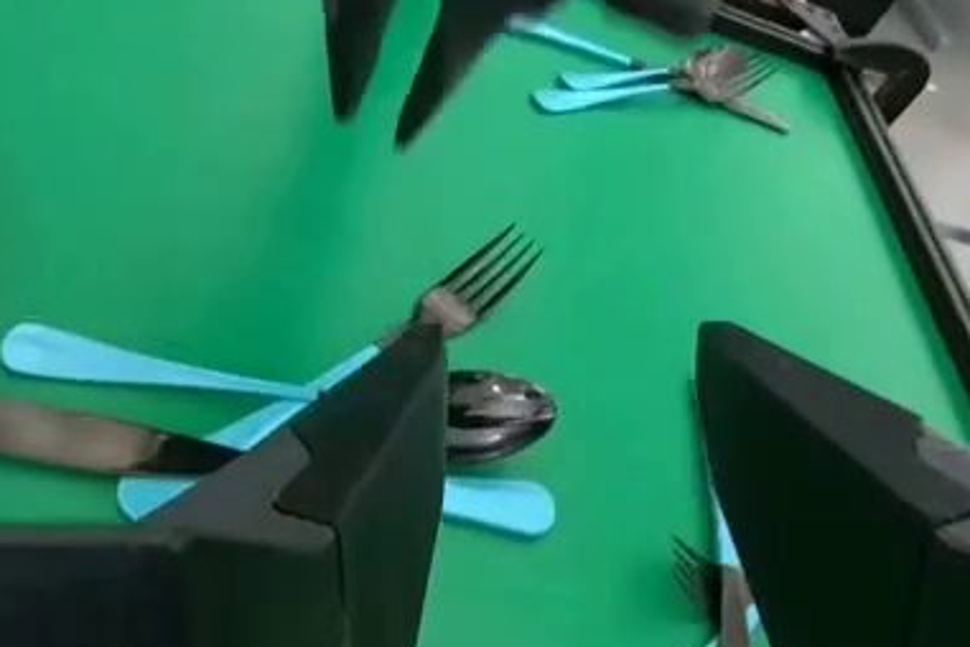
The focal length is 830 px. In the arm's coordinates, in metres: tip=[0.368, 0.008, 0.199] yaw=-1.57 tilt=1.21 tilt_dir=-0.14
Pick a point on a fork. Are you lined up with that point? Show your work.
Fork: pixel (714, 584)
Spot straight below the gripper: below the image
Offset right in the image ≈ 0.158 m
Offset up in the image ≈ 0.071 m
Image right, in the arm's axes = (cos(yaw), sin(yaw)) = (cos(-1.57), sin(-1.57)) = (0.001, -1.000)
Image up, in the arm's axes = (-sin(yaw), cos(yaw)) = (1.000, 0.001)
Move = offset right × image right + offset up × image up = 0.158 × (0.001, -1.000) + 0.071 × (1.000, 0.001) = (0.071, -0.158) m
Goal = tip + move = (0.368, 0.008) + (0.071, -0.158) = (0.439, -0.150) m
Length of the move = √(0.071² + (-0.158)²) = 0.173 m
Lined up (within 0.02 m)? 0.173 ≥ 0.02, so no
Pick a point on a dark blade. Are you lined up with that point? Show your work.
Dark blade: pixel (29, 431)
Spot straight below the gripper: below the image
Offset right in the image ≈ -0.101 m
Offset up in the image ≈ 0.080 m
Image right, in the arm's axes = (cos(yaw), sin(yaw)) = (cos(-1.57), sin(-1.57)) = (0.001, -1.000)
Image up, in the arm's axes = (-sin(yaw), cos(yaw)) = (1.000, 0.001)
Move = offset right × image right + offset up × image up = -0.101 × (0.001, -1.000) + 0.080 × (1.000, 0.001) = (0.080, 0.101) m
Goal = tip + move = (0.368, 0.008) + (0.080, 0.101) = (0.448, 0.109) m
Length of the move = √(0.080² + 0.101²) = 0.129 m
Lined up (within 0.02 m)? 0.129 ≥ 0.02, so no
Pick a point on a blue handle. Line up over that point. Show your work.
Blue handle: pixel (52, 355)
Spot straight below the gripper: below the image
Offset right in the image ≈ -0.104 m
Offset up in the image ≈ 0.109 m
Image right, in the arm's axes = (cos(yaw), sin(yaw)) = (cos(-1.57), sin(-1.57)) = (0.001, -1.000)
Image up, in the arm's axes = (-sin(yaw), cos(yaw)) = (1.000, 0.001)
Move = offset right × image right + offset up × image up = -0.104 × (0.001, -1.000) + 0.109 × (1.000, 0.001) = (0.109, 0.104) m
Goal = tip + move = (0.368, 0.008) + (0.109, 0.104) = (0.477, 0.112) m
Length of the move = √(0.109² + 0.104²) = 0.151 m
Already lined up (within 0.02 m)? 0.151 ≥ 0.02, so no
